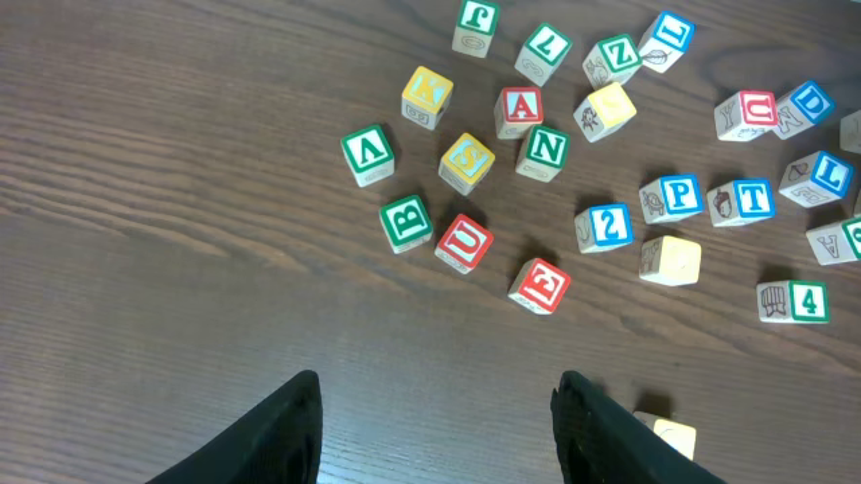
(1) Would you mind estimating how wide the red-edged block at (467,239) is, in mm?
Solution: 30 millimeters.
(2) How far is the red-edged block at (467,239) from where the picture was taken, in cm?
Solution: 30.7 centimeters.
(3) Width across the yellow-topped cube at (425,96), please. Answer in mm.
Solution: 33 millimeters.
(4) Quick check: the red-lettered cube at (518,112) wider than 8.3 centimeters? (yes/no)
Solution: No.
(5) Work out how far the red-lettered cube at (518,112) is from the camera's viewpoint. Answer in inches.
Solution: 13.0 inches.
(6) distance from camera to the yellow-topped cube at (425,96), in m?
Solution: 0.325 meters.
